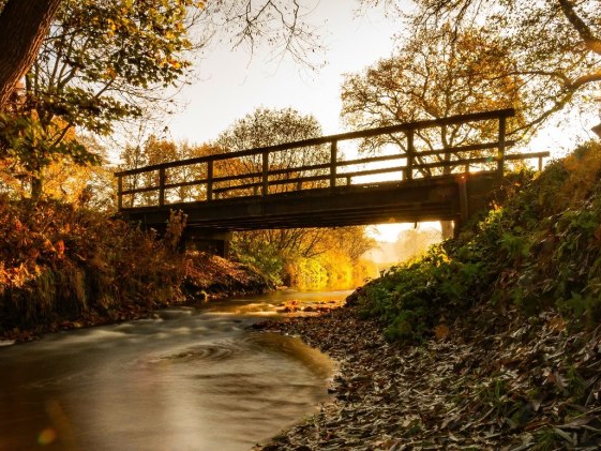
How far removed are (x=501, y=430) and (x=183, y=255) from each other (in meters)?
14.9

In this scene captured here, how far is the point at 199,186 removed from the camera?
34450 millimetres

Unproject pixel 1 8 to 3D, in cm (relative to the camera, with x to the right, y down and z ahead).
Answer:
(-589, -429, 944)

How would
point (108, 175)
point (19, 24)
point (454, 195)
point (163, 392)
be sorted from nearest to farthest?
point (163, 392)
point (19, 24)
point (454, 195)
point (108, 175)

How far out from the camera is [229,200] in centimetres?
1577

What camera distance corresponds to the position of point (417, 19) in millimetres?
10951

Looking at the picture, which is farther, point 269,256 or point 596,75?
point 269,256

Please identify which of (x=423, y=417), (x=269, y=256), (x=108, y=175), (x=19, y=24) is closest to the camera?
(x=423, y=417)

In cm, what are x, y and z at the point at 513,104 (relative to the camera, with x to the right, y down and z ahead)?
(802, -455, 1758)

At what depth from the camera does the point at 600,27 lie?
533 inches

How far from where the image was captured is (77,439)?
408cm

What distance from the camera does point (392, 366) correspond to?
5618mm

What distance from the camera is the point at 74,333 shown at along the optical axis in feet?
32.3

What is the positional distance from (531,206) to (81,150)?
9051 millimetres

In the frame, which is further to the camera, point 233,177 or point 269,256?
point 269,256

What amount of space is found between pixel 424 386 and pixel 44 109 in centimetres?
977

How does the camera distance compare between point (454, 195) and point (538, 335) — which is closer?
point (538, 335)

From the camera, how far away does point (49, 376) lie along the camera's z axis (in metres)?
6.46

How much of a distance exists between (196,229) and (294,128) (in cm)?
1035

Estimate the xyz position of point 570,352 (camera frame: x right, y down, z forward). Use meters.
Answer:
(1.93, 0.91, 3.34)

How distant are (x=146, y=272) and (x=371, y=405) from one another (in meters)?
11.2

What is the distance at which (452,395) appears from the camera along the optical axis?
3899 millimetres

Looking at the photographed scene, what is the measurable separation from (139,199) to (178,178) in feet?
12.6
